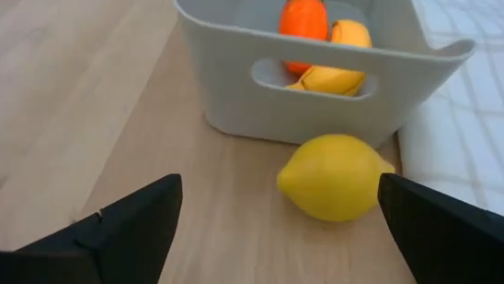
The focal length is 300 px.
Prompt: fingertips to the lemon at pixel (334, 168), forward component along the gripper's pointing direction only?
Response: That'd be 2.2 cm.

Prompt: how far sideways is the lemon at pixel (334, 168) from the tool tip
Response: 2.4 cm right.

